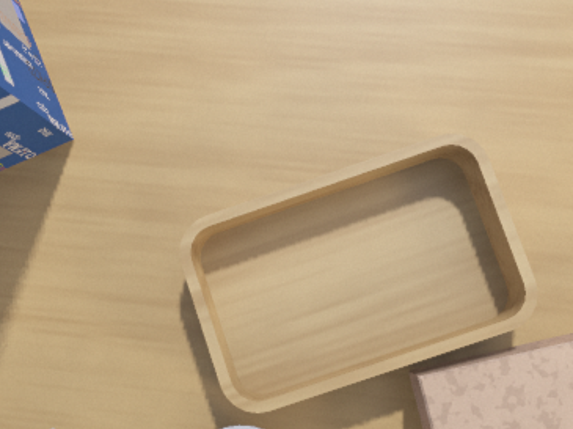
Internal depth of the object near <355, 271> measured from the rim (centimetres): 2.1
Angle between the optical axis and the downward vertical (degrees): 8
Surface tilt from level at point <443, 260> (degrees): 0
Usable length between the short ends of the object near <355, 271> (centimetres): 10.1
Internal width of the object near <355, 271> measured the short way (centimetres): 6.1
